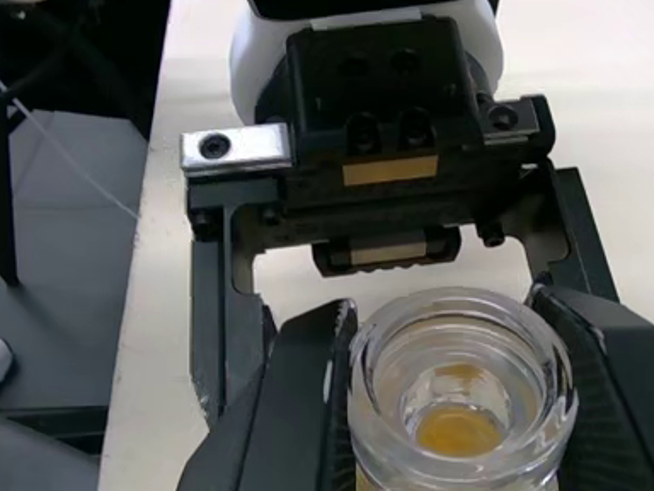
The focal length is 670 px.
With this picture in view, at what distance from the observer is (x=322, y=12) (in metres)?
0.13

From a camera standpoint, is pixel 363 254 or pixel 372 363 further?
pixel 363 254

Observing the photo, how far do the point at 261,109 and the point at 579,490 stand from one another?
11.1 cm

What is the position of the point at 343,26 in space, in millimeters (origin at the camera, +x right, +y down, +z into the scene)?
(3, -43, 132)

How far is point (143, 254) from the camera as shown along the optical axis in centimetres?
25.9

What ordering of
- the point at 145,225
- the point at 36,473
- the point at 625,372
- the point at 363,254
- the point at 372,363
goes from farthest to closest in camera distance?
the point at 36,473 > the point at 145,225 > the point at 363,254 > the point at 372,363 > the point at 625,372

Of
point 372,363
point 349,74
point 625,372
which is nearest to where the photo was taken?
point 625,372

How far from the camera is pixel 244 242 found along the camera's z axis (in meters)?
0.14

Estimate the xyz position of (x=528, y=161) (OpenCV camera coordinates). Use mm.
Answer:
(42, -18, 137)

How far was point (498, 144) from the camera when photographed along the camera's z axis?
0.428 ft

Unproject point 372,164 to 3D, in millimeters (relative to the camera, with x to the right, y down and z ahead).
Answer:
(9, -16, 129)

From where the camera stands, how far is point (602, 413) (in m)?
0.07

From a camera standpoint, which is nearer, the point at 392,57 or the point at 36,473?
the point at 392,57

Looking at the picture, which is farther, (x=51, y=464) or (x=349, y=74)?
(x=51, y=464)

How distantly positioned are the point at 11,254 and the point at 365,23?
3.927 ft

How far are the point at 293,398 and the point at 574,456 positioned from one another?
34 millimetres

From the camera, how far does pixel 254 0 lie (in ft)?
0.41

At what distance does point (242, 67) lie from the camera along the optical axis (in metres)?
0.15

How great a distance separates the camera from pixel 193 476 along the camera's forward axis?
0.209ft

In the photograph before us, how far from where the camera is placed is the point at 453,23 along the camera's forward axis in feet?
0.43

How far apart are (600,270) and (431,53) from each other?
54mm

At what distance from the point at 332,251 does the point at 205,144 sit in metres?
0.04

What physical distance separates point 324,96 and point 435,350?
0.06m
